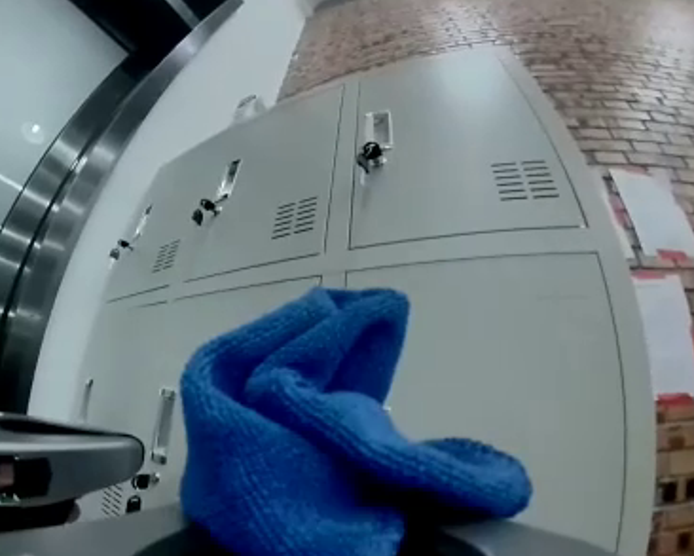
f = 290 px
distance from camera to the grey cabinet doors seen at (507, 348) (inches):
9.3
